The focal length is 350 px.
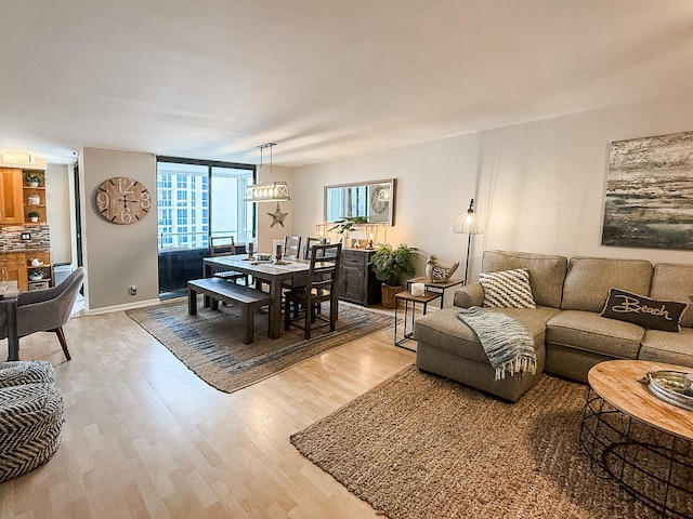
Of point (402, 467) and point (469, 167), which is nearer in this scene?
point (402, 467)

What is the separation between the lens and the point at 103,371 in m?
2.99

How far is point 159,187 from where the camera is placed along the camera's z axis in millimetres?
5750

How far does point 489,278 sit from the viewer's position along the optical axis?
3510 mm

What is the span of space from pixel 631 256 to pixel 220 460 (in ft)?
12.3

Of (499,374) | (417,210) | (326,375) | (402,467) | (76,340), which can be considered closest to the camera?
(402,467)

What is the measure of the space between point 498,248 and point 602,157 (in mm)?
1306

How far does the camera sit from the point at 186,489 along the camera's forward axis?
1.74 meters

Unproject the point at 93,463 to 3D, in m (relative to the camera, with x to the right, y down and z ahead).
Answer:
(-1.39, 1.12, 1.92)

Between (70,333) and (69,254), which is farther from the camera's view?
(69,254)

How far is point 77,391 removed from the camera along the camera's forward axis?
2.64 meters

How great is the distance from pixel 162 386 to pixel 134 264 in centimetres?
298

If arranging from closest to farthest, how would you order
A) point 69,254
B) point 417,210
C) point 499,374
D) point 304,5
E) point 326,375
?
point 304,5, point 499,374, point 326,375, point 417,210, point 69,254

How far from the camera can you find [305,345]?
3.60 metres

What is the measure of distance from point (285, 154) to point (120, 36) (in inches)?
141

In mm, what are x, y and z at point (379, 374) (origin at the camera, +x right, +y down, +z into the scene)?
(284, 991, 2994)

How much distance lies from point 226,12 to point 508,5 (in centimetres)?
132

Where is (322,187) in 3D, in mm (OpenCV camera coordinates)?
(-437, -1291, 6250)

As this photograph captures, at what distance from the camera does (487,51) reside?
81.0 inches

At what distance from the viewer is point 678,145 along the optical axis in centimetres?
293

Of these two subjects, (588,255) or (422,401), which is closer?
(422,401)

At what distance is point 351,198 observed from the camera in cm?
571

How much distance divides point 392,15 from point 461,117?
204 cm
